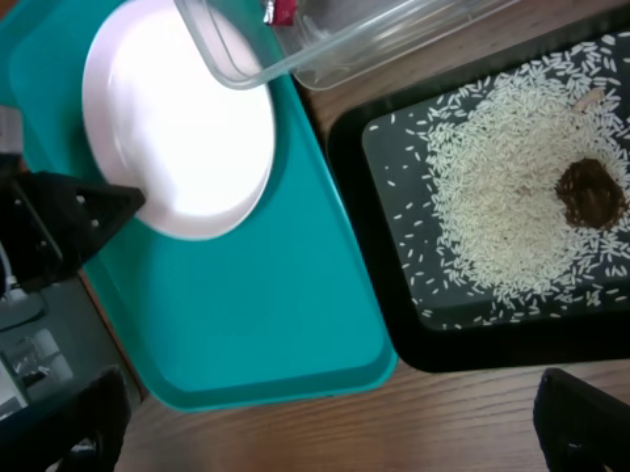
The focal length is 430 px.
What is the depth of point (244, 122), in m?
0.325
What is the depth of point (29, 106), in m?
0.415
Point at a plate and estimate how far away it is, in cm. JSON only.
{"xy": [180, 130], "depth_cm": 35.1}
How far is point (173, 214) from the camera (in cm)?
37.1
